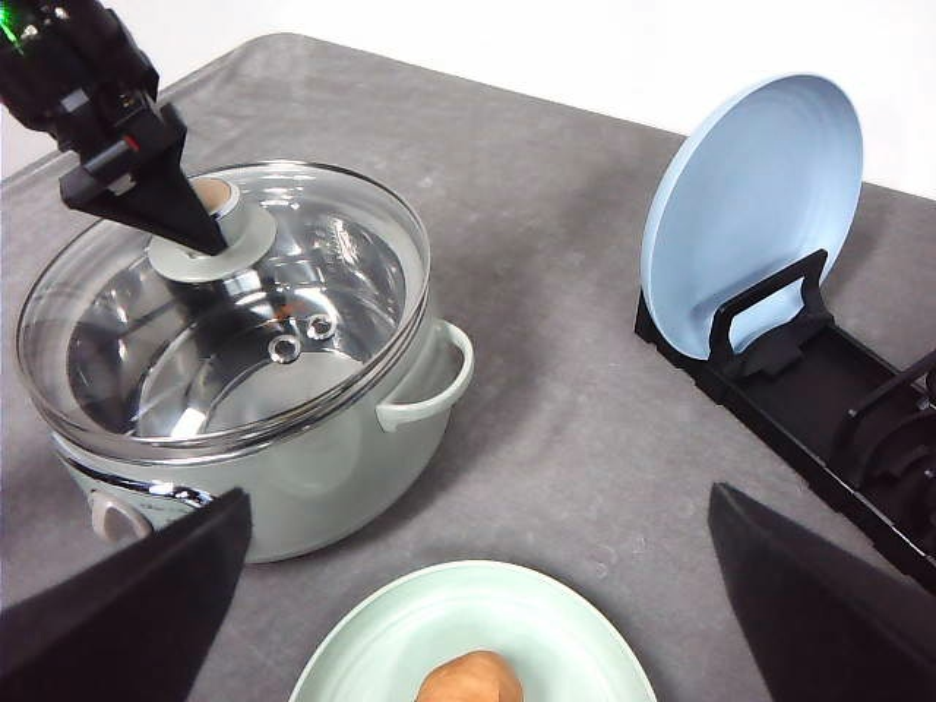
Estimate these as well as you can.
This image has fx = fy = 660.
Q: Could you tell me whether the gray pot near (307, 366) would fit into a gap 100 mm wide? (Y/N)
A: N
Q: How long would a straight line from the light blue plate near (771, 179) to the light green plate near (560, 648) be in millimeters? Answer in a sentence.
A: The light blue plate near (771, 179) and the light green plate near (560, 648) sit about 350 mm from each other.
